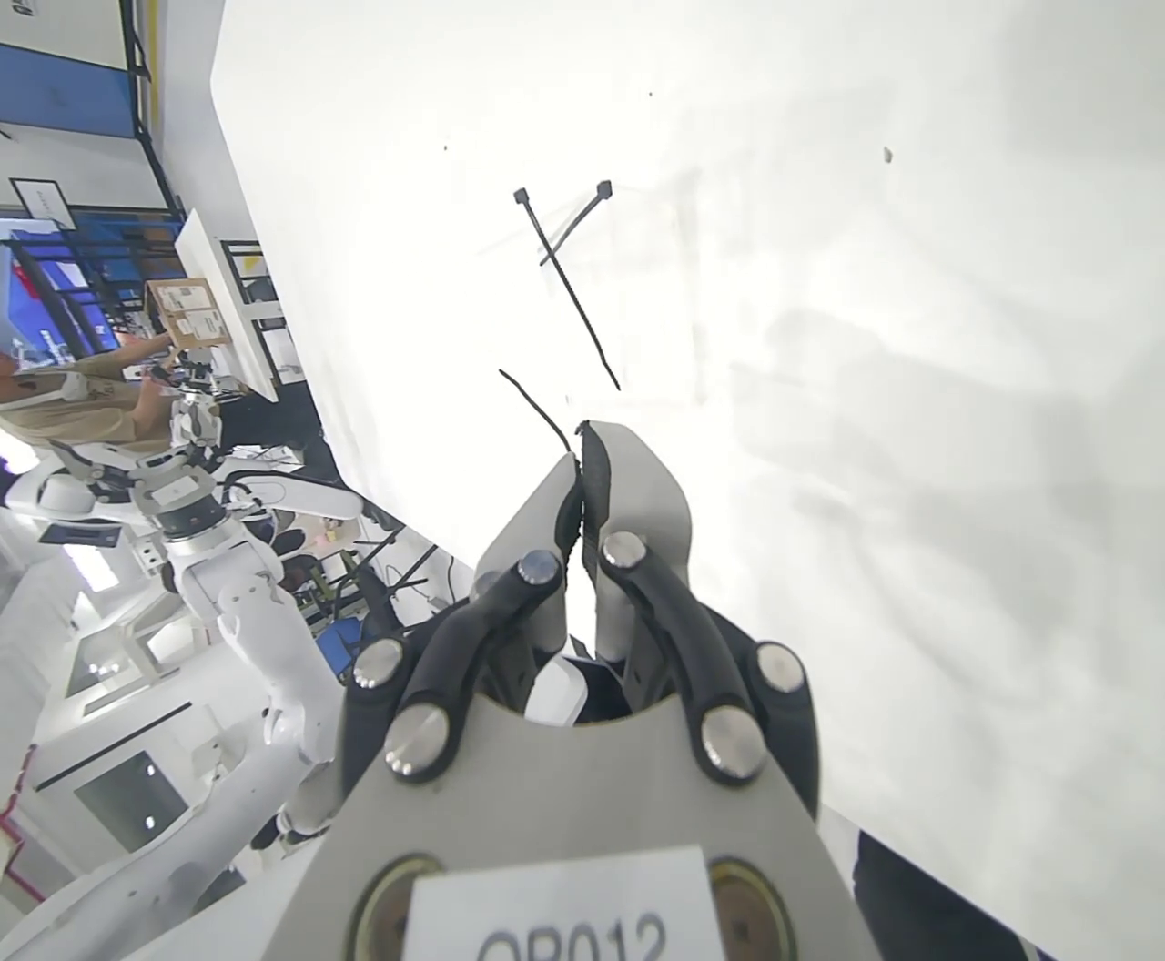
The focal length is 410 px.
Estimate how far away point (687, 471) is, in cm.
20.8
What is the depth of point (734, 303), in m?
0.167
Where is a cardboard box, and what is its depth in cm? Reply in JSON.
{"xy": [184, 301], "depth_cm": 140.4}
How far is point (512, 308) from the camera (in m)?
0.260
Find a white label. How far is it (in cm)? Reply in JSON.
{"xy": [644, 905], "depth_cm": 4.6}
